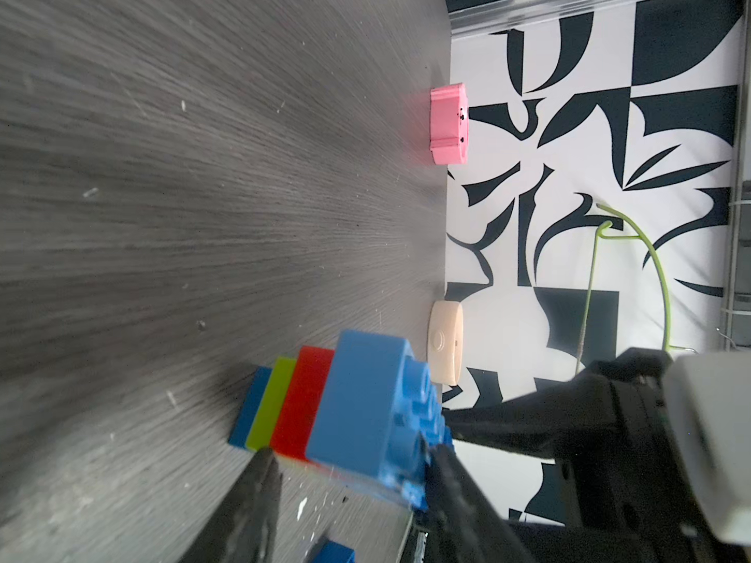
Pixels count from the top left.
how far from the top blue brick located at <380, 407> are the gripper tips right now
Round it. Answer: 2 centimetres
